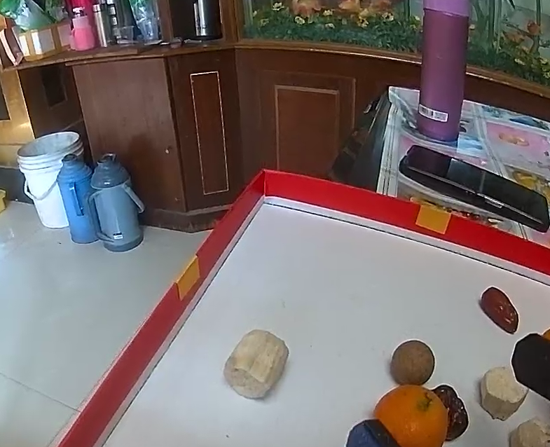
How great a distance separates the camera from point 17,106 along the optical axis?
5.621 ft

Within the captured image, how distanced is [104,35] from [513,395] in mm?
1756

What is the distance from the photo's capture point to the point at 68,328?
1.240 metres

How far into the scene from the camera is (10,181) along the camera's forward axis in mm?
1949

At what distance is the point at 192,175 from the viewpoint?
1621 mm

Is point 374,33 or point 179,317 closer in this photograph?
point 179,317

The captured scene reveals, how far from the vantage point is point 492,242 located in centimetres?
30.0

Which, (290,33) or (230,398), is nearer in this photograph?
(230,398)

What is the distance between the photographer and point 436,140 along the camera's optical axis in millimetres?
555

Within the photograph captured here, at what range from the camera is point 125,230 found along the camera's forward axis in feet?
5.191

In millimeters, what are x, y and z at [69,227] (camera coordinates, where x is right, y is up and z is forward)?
(-844, 1, 1639)

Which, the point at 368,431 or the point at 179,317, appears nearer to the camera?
the point at 368,431

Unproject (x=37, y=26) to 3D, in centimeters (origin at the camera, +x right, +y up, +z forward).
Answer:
(-91.3, 87.5, 147.5)

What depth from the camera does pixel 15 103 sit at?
1.712 m

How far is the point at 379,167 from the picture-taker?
0.431 m

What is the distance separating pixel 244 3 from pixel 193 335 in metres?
1.464

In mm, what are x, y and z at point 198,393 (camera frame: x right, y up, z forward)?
(-34, -79, 187)

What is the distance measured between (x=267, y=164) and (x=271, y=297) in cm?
142.3

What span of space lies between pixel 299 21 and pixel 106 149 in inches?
35.55

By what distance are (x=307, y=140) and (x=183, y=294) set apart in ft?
4.514

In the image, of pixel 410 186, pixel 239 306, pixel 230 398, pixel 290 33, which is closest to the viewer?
pixel 230 398

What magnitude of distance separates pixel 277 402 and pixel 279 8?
1486mm

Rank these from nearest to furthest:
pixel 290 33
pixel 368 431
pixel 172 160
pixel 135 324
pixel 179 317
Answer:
pixel 368 431 → pixel 179 317 → pixel 135 324 → pixel 290 33 → pixel 172 160
